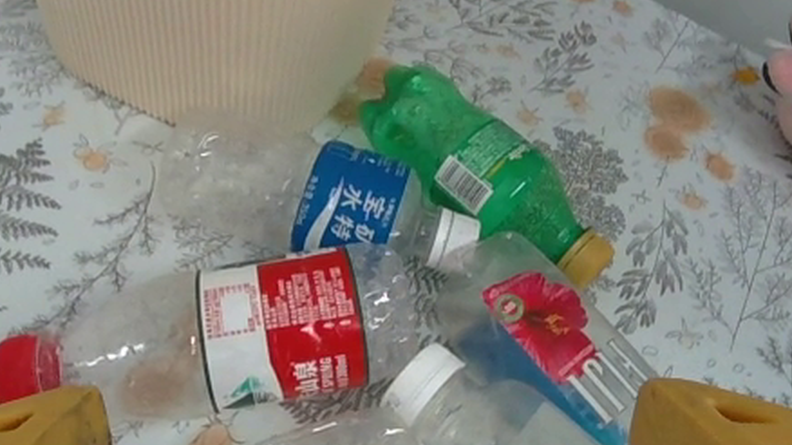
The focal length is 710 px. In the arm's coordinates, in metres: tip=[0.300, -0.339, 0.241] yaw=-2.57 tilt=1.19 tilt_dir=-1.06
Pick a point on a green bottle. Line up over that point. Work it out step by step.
Green bottle: at (478, 167)
Going straight down, the gripper lands: below the picture
Error right in the picture ≈ 0.084 m
Error up in the picture ≈ 0.211 m
Picture right, in the arm's axes = (cos(yaw), sin(yaw)) = (cos(-2.57), sin(-2.57)) = (-0.841, -0.541)
Picture up, in the arm's axes = (-sin(yaw), cos(yaw)) = (0.541, -0.841)
Move = error right × picture right + error up × picture up = 0.084 × (-0.841, -0.541) + 0.211 × (0.541, -0.841) = (0.044, -0.223) m
New position = tip + move = (0.300, -0.339) + (0.044, -0.223) = (0.344, -0.562) m
Length of the move = √(0.044² + (-0.223)²) = 0.227 m
Lined up to begin with (within 0.02 m)? 0.227 ≥ 0.02, so no
